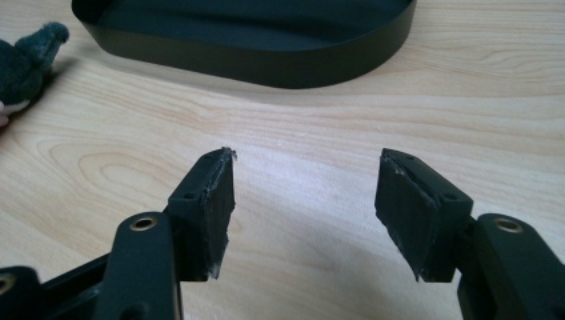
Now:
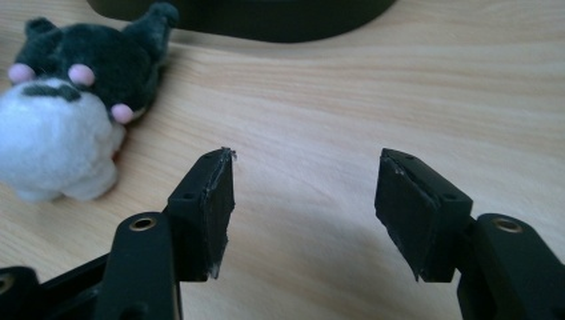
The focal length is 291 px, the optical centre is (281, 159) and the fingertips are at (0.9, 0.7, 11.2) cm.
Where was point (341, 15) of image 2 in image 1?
[346, 64]
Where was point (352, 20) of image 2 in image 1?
[357, 67]
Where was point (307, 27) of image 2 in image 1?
[311, 74]
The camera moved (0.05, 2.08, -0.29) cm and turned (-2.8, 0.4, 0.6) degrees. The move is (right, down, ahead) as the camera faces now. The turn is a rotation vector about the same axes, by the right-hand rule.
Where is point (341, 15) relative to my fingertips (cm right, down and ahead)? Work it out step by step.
Same point in image 1: (346, 64)
Lens distortion: small
Without the rotation = (346, 64) rotated by (2.8, -0.4, -0.6) degrees = (344, 47)
Disparity in y = 47 - 15 = 32 px
Pixels from centre = 47 - 159 = -112 px
Depth = (focal length × move down - pixels from centre × move ahead) / disparity = (291 × 2.08 - (-112) × (-0.29)) / 32 = (605.28 - 32.48) / 32 = 572.8 / 32 = 17.9 cm
Right of the camera = (x - centre x) × depth / focal length = (341 - 281) × 17.9 / 291 = 3.7 cm
Down from the camera = (y - centre y) × depth / focal length = (15 - 159) × 17.9 / 291 = -8.9 cm
Offset = (right, down, depth) - fingertips = (3.7, -8.9, 17.9) - (0.9, 0.7, 11.2) = (2.8, -9.6, 6.7) cm
Between the fingers? no
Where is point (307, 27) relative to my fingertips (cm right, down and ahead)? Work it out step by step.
Same point in image 1: (311, 74)
Lens distortion: small
Without the rotation = (311, 74) rotated by (2.8, -0.4, -0.6) degrees = (308, 58)
Disparity in y = 58 - 27 = 31 px
Pixels from centre = 58 - 159 = -101 px
Depth = (focal length × move down - pixels from centre × move ahead) / disparity = (291 × 2.08 - (-101) × (-0.29)) / 31 = (605.28 - 29.29) / 31 = 575.99 / 31 = 18.6 cm
Right of the camera = (x - centre x) × depth / focal length = (307 - 281) × 18.6 / 291 = 1.7 cm
Down from the camera = (y - centre y) × depth / focal length = (27 - 159) × 18.6 / 291 = -8.4 cm
Offset = (right, down, depth) - fingertips = (1.7, -8.4, 18.6) - (0.9, 0.7, 11.2) = (0.8, -9.1, 7.4) cm
Between the fingers? no
